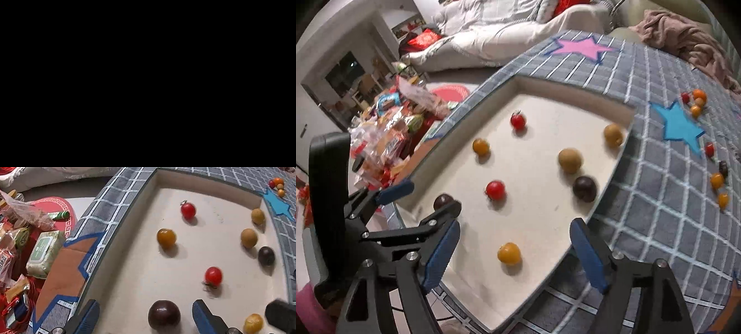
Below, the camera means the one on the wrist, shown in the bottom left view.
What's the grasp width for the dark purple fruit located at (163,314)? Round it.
1 inch
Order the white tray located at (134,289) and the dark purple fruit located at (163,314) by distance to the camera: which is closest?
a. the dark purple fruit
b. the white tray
a
